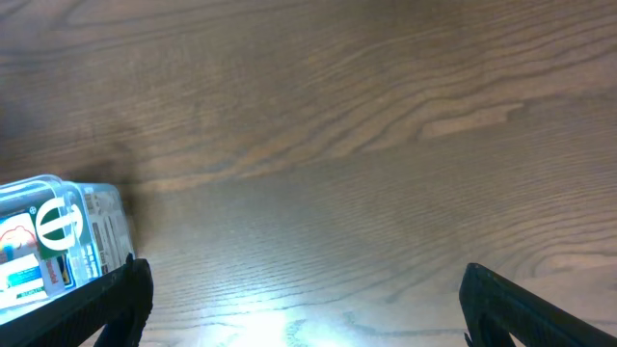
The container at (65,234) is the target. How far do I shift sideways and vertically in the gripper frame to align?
10 inches to the left; 5 inches down
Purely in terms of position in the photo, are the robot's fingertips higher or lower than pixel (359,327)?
higher
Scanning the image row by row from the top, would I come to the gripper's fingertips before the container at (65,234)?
nope
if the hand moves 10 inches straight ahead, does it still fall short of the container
nope
